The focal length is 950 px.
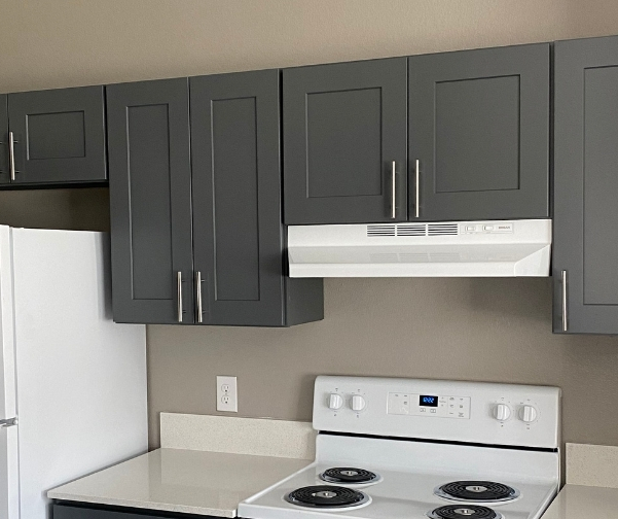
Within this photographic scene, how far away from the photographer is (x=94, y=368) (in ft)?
9.86

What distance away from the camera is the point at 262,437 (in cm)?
317

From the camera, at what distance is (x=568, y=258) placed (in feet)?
8.09

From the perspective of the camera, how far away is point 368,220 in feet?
8.70

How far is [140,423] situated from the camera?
10.7ft

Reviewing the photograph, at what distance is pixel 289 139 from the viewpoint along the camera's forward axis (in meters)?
2.76

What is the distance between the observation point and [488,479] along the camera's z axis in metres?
2.81

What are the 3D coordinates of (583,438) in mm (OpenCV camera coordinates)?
(803, 522, 2773)

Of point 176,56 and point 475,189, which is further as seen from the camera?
point 176,56

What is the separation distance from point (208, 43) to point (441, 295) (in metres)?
1.16

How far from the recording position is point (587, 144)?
245 cm

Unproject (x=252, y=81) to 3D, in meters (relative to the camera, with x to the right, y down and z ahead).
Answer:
(-0.17, -0.52, 2.81)

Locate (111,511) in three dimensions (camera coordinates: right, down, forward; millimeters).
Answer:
(-566, 721, 2670)

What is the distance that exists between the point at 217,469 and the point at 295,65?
52.4 inches

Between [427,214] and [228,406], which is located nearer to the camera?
[427,214]

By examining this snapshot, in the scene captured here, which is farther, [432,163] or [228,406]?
[228,406]

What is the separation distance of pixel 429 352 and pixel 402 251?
1.59ft

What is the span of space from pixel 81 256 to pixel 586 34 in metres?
1.64

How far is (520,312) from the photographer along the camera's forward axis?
2.85m

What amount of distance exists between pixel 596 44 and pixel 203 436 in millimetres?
1791

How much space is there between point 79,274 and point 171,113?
57cm
